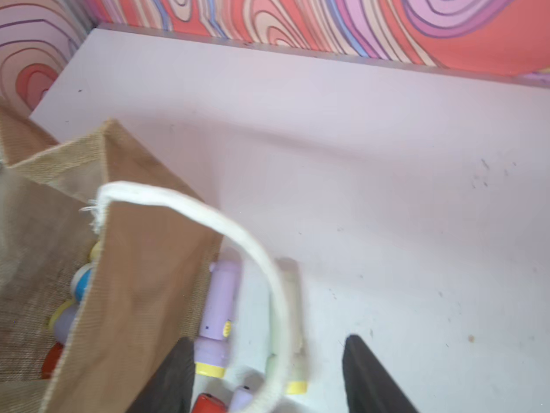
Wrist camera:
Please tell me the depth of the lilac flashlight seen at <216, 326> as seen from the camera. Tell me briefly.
Maybe 34.0 centimetres.
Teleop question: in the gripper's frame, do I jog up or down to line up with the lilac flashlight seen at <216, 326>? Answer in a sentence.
Shift down.
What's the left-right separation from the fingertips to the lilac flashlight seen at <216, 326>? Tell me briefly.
About 6.4 centimetres left, I think.
